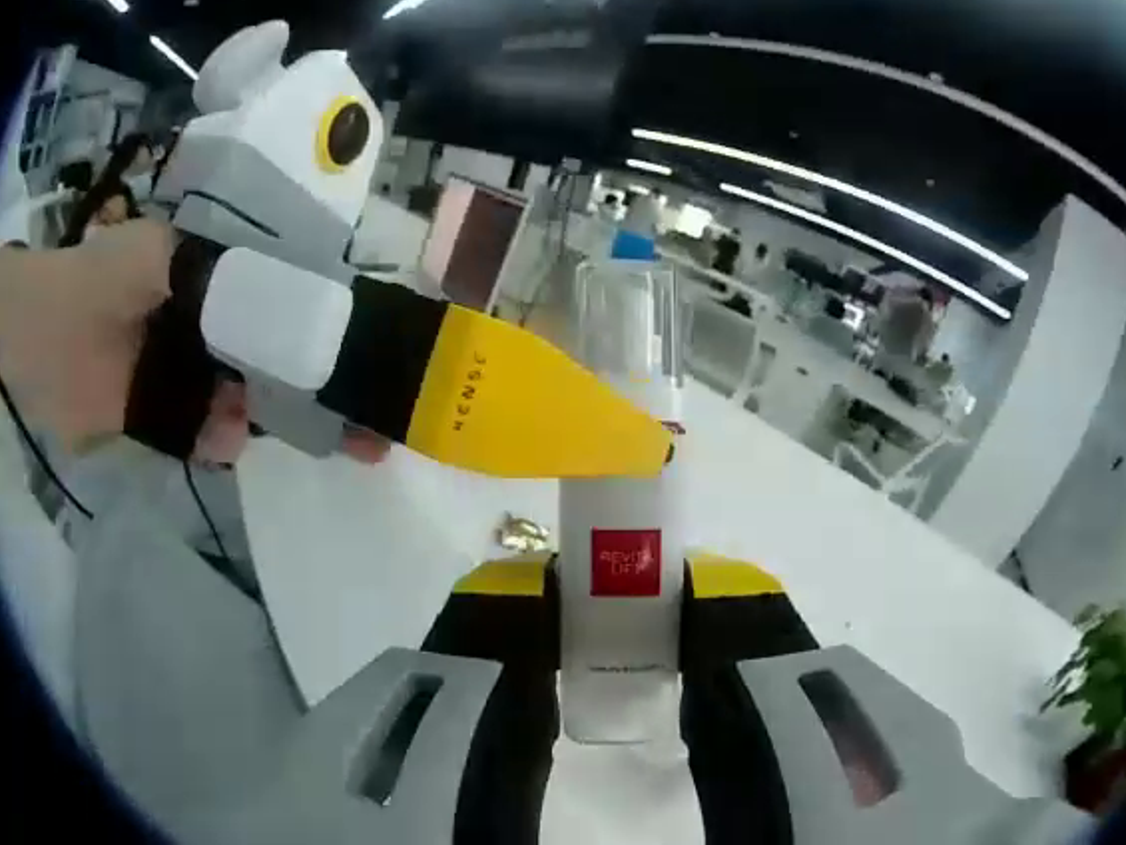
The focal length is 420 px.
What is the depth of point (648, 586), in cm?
8.6
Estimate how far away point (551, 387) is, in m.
0.074
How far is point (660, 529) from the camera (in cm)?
8.8
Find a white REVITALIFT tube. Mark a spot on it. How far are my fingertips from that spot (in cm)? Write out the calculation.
Where the fingertips would meet: pixel (657, 542), depth: about 12.8 cm
White REVITALIFT tube: pixel (618, 521), depth: about 8.8 cm
Forward = object depth - fingertip depth = 8.8 - 12.8 = -4.0 cm
Right of the fingertips: about -1.2 cm
Down from the fingertips: about -2.2 cm
Straight-line distance = sqrt(forward^2 + right^2 + down^2) = sqrt((-4.0)^2 + (-1.2)^2 + (-2.2)^2) = 4.7 cm
